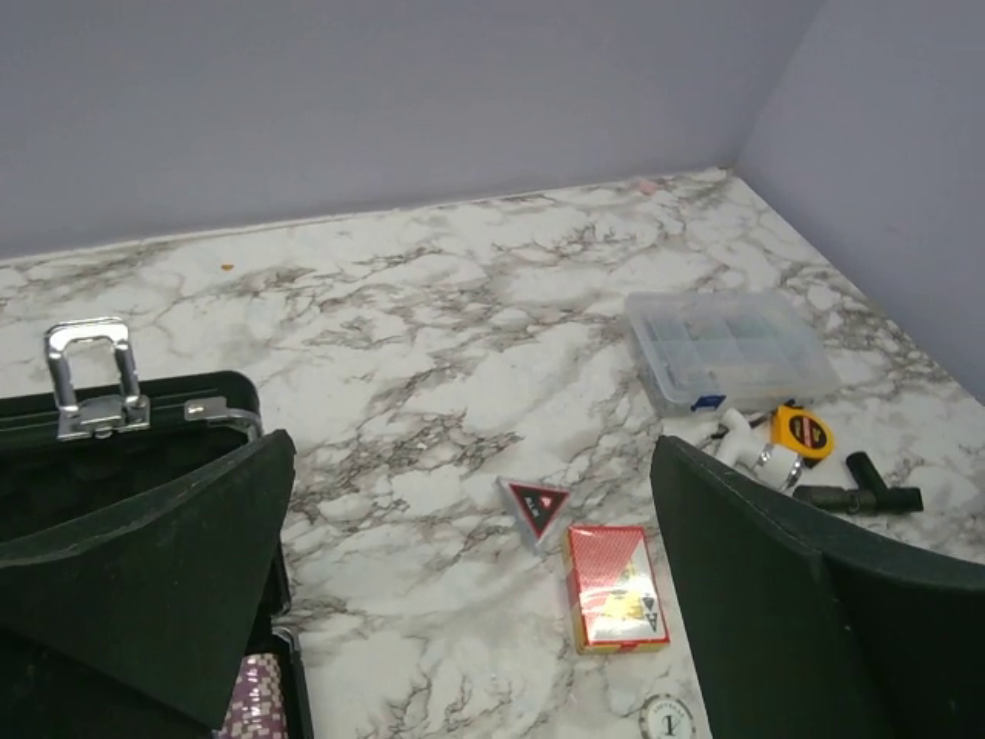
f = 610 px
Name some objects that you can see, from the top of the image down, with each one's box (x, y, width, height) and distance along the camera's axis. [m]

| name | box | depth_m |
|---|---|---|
| clear plastic organizer box | [625, 293, 215, 121] | 0.638 |
| yellow tape measure | [771, 405, 63, 61] | 0.591 |
| white plastic part | [716, 408, 87, 82] | 0.543 |
| pink patterned object | [214, 653, 74, 86] | 0.335 |

